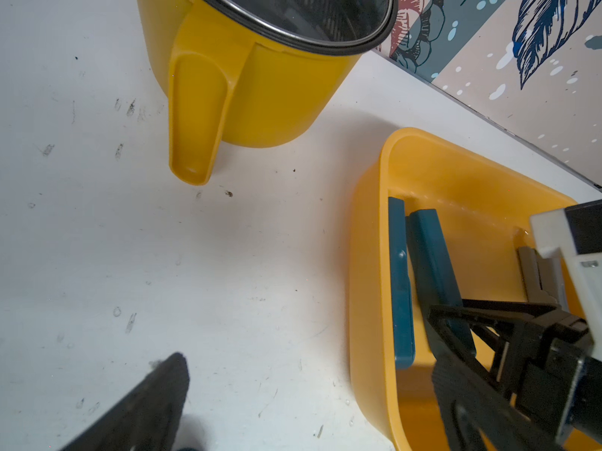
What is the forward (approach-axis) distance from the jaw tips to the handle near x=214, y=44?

I'd say 71 mm.

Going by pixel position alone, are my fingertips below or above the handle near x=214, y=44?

The fingertips appear below the handle near x=214, y=44 in the shot.

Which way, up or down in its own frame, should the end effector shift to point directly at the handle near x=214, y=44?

You'd move up.

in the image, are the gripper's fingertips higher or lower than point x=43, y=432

In the image, the gripper's fingertips appear higher than point x=43, y=432.

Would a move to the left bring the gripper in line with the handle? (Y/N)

Y.

